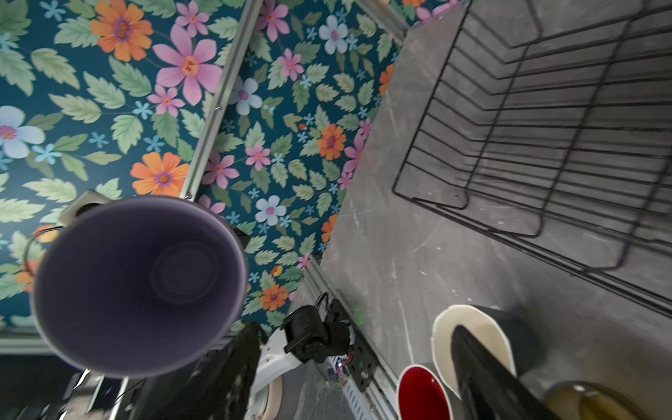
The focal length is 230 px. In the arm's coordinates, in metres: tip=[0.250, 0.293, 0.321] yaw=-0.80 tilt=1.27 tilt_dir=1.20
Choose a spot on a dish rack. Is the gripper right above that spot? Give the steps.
Dish rack: pixel (540, 152)
Going straight down, the gripper lands at: (578, 353)
Gap right in the image ≈ 0.058 m, ignoring height (the point only appears left of the landing spot because of the viewpoint)
Gap up in the image ≈ 0.224 m
Image right, in the arm's axes = (cos(yaw), sin(yaw)) = (cos(-0.80), sin(-0.80)) = (0.697, -0.717)
Image up, in the arm's axes = (-sin(yaw), cos(yaw)) = (0.717, 0.697)
Move = gap right × image right + gap up × image up = 0.058 × (0.697, -0.717) + 0.224 × (0.717, 0.697) = (0.201, 0.115) m
New position = tip + move = (0.250, 0.293) + (0.201, 0.115) = (0.451, 0.408) m
Distance to move = √(0.201² + 0.115²) = 0.232 m
Lined up (within 0.02 m)? 0.232 ≥ 0.02, so no
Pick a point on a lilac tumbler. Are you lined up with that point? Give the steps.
Lilac tumbler: pixel (99, 285)
Going straight down, the gripper lands at: (578, 353)
Gap right in the image ≈ -0.104 m
Gap up in the image ≈ 0.027 m
Image right, in the arm's axes = (cos(yaw), sin(yaw)) = (cos(-0.80), sin(-0.80)) = (0.697, -0.717)
Image up, in the arm's axes = (-sin(yaw), cos(yaw)) = (0.717, 0.697)
Move = gap right × image right + gap up × image up = -0.104 × (0.697, -0.717) + 0.027 × (0.717, 0.697) = (-0.053, 0.093) m
New position = tip + move = (0.250, 0.293) + (-0.053, 0.093) = (0.197, 0.386) m
Distance to move = √((-0.053)² + 0.093²) = 0.107 m
Lined up (within 0.02 m)? 0.107 ≥ 0.02, so no
